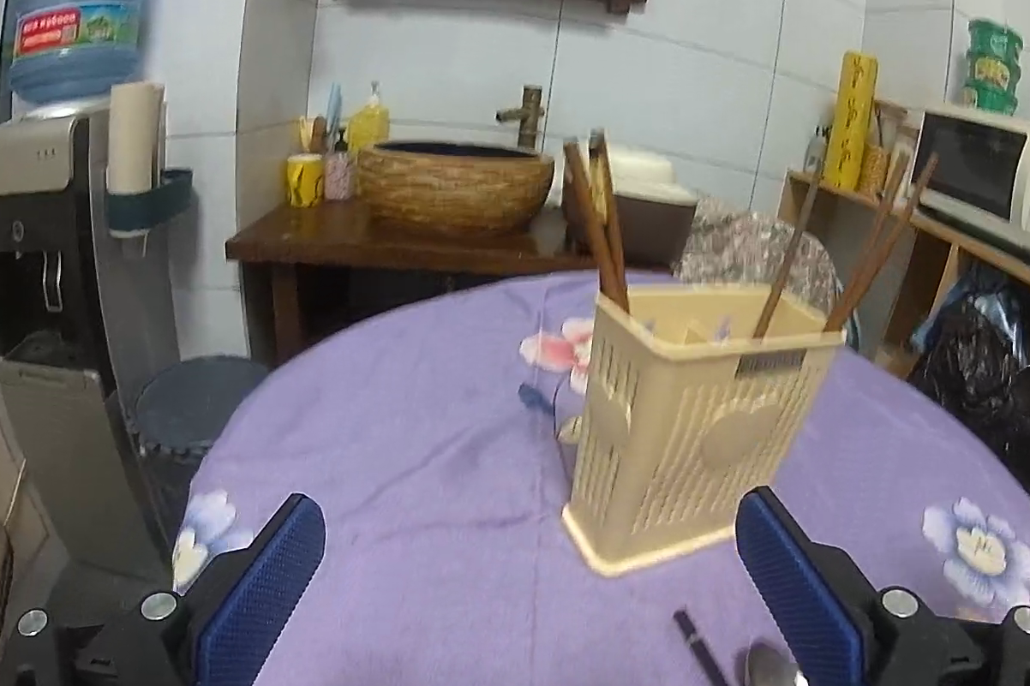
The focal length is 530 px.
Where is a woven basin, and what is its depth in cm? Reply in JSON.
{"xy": [457, 188], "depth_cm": 83.2}
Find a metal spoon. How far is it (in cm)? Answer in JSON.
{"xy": [773, 680], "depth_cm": 20.7}
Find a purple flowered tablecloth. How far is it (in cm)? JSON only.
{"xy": [443, 499], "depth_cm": 33.1}
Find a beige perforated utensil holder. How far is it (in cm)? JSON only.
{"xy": [687, 431], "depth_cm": 24.8}
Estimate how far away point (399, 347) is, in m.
0.503
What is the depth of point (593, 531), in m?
0.298
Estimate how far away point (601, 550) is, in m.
0.291
